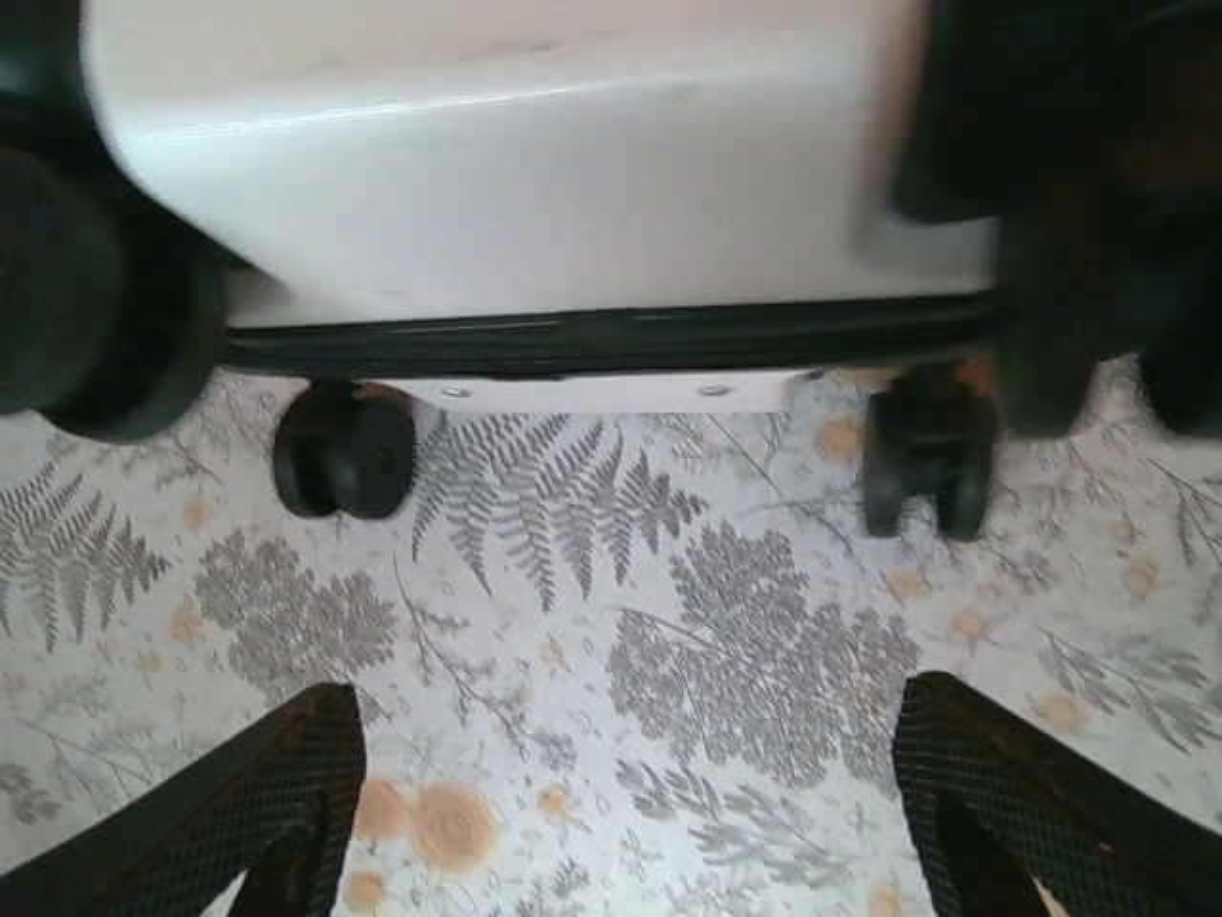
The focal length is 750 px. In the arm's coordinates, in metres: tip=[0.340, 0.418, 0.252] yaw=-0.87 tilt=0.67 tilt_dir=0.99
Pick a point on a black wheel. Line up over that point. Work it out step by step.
Black wheel: pixel (62, 253)
Going straight down, the gripper lands at: (748, 629)
Gap right in the picture ≈ -0.110 m
Gap up in the picture ≈ 0.080 m
Picture right, in the arm's axes = (cos(yaw), sin(yaw)) = (cos(-0.87), sin(-0.87)) = (0.645, -0.764)
Picture up, in the arm's axes = (-sin(yaw), cos(yaw)) = (0.764, 0.645)
Move = gap right × picture right + gap up × picture up = -0.110 × (0.645, -0.764) + 0.080 × (0.764, 0.645) = (-0.010, 0.136) m
Goal = tip + move = (0.340, 0.418) + (-0.010, 0.136) = (0.330, 0.554) m
Length of the move = √((-0.010)² + 0.136²) = 0.136 m
Lined up already (within 0.02 m)? 0.136 ≥ 0.02, so no
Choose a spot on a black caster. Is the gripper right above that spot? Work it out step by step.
Black caster: pixel (346, 447)
Going straight down, the gripper lands at: (748, 629)
Gap right in the picture ≈ -0.147 m
Gap up in the picture ≈ 0.073 m
Picture right, in the arm's axes = (cos(yaw), sin(yaw)) = (cos(-0.87), sin(-0.87)) = (0.645, -0.764)
Picture up, in the arm's axes = (-sin(yaw), cos(yaw)) = (0.764, 0.645)
Move = gap right × picture right + gap up × picture up = -0.147 × (0.645, -0.764) + 0.073 × (0.764, 0.645) = (-0.039, 0.159) m
Goal = tip + move = (0.340, 0.418) + (-0.039, 0.159) = (0.301, 0.577) m
Length of the move = √((-0.039)² + 0.159²) = 0.164 m
Lined up (within 0.02 m)? 0.164 ≥ 0.02, so no
